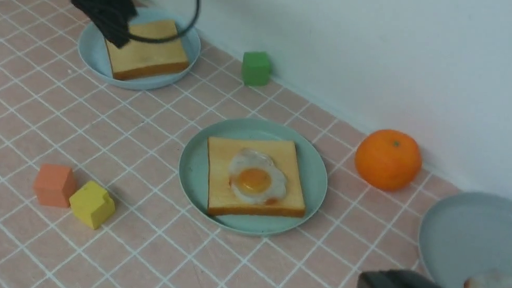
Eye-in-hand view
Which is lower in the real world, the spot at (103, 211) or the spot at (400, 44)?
spot at (103, 211)
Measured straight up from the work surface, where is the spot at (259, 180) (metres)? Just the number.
0.032
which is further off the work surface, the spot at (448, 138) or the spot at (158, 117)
spot at (448, 138)
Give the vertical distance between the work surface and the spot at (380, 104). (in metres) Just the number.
0.047
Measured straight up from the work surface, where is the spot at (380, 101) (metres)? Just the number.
0.051
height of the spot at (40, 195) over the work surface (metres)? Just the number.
0.019
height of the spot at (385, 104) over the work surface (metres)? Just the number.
0.051
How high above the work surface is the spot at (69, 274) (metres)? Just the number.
0.000
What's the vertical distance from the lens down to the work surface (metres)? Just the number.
0.472
